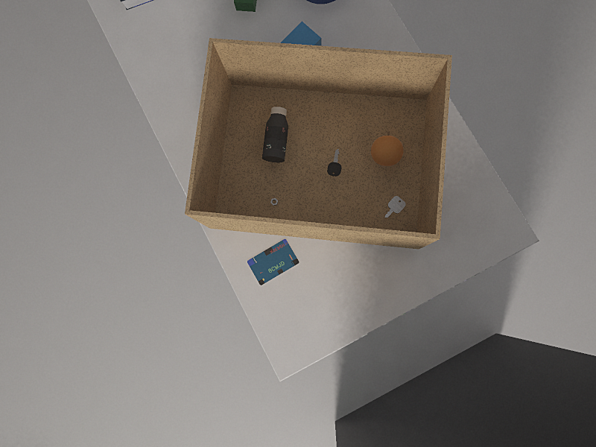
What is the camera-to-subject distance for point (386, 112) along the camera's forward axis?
94.9 cm

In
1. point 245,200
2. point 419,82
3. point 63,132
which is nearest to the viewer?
point 419,82

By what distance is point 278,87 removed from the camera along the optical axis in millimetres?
966

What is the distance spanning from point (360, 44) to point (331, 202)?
0.33 meters

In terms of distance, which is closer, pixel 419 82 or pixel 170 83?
pixel 419 82

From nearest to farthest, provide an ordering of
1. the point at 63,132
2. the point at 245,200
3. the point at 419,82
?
the point at 419,82 < the point at 245,200 < the point at 63,132

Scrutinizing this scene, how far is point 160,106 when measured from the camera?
38.65 inches

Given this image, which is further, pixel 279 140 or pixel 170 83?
pixel 170 83

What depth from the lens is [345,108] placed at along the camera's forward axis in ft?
3.13

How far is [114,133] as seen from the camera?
1669 millimetres

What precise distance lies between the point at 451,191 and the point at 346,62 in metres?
0.31

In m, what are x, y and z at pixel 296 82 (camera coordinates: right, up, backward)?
(-0.004, 0.271, -0.933)

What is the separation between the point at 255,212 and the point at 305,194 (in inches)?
4.07

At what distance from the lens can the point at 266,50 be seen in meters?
0.82

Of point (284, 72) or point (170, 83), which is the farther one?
point (170, 83)

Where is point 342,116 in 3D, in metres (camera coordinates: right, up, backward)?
(0.087, 0.210, -0.953)

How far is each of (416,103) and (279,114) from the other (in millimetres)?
270

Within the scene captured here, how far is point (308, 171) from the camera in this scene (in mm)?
941

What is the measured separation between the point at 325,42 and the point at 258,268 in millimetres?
474

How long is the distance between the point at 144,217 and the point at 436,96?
109.6 cm

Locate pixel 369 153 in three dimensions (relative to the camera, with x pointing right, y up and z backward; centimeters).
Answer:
(13.8, 13.5, -93.9)

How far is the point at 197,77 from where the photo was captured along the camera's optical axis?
986 mm

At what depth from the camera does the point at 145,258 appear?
1599mm
